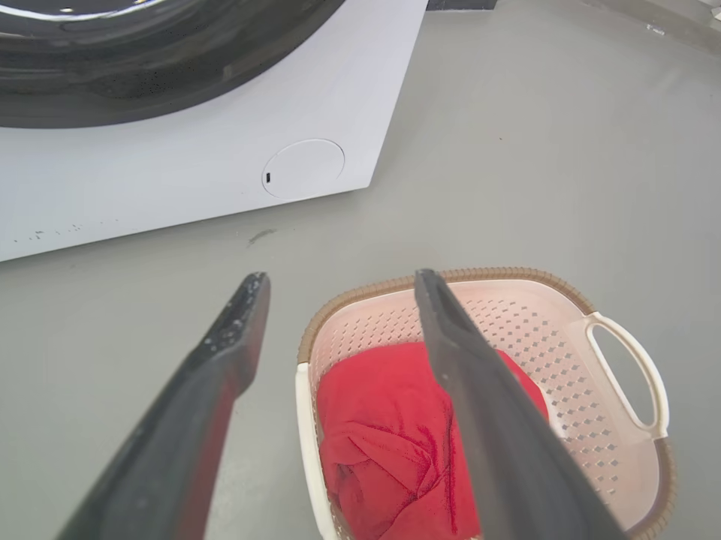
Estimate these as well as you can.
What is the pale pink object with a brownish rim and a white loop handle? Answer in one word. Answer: Basket
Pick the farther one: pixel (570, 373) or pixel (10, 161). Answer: pixel (570, 373)
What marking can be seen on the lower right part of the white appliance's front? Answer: There is a thin round outline with a small dark slot at its left edge.
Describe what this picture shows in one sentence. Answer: Two dark gripper fingers reach over a pale pink basket holding a red cloth, on a grey floor beside a white appliance with a round black door.
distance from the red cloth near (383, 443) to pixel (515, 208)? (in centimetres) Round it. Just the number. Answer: 48
